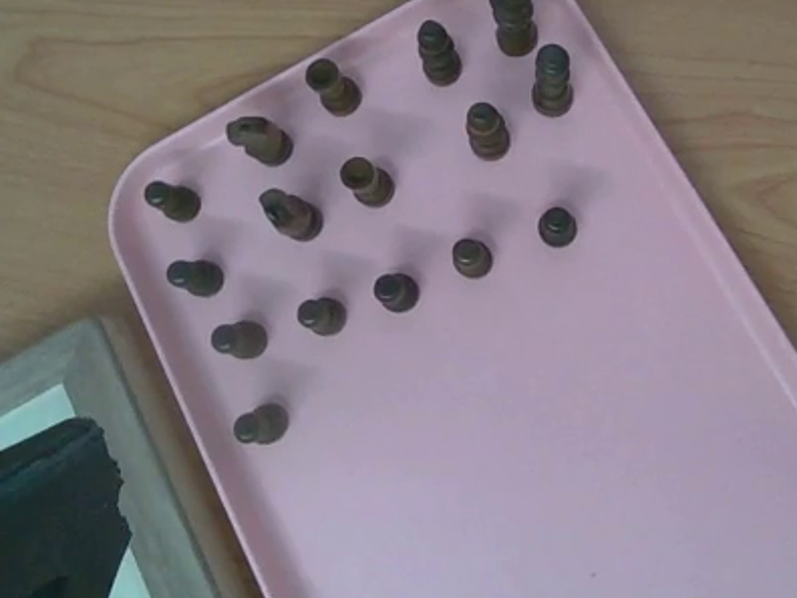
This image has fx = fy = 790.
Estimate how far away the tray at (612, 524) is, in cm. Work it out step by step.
Real size ≈ 22.2 cm
Edges: (243, 551), (747, 276)
Apparent size = √((747 - 243)² + (551 - 276)²) = 574 px
Depth = focal length · real size / apparent size = 790 · 22.2 / 574 = 30.6 cm
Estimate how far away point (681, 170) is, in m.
0.314
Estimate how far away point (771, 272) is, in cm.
31.7
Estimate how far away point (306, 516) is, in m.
0.311
